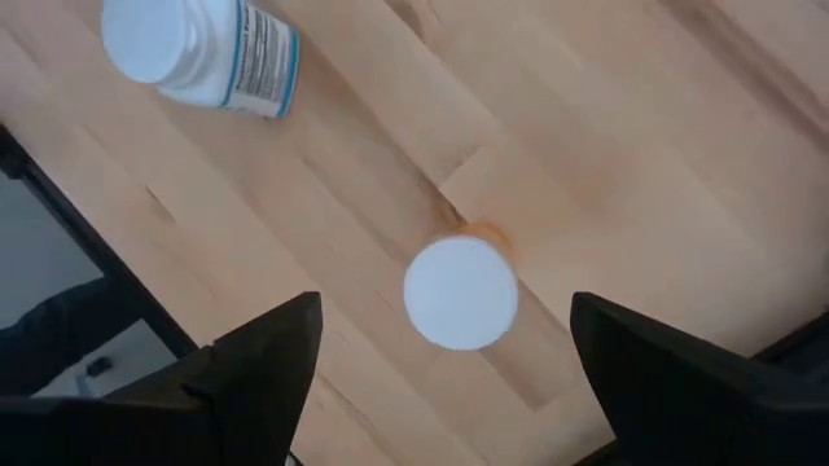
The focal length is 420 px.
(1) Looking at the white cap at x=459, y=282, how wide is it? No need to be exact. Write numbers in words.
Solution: four centimetres
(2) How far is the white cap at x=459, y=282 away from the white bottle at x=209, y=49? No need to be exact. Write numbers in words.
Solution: thirteen centimetres
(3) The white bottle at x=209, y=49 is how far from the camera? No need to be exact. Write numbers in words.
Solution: seventeen centimetres
